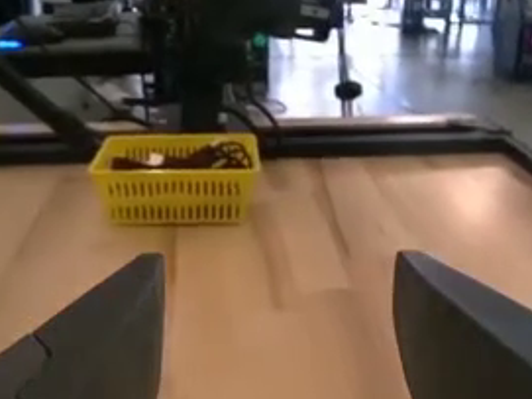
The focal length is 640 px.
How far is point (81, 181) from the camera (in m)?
0.71
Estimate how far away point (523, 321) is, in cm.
7.9
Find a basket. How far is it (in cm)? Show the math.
Position in the image: (148, 195)
Endpoints: (93, 178), (256, 178)
Size in pixels = 256 − 93 = 163 px
Actual size ≈ 14.4 cm
Distance from the camera = focal length × actual size / size in pixels = 640 × 14.4 / 163 = 56.5 cm
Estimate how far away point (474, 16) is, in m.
5.27
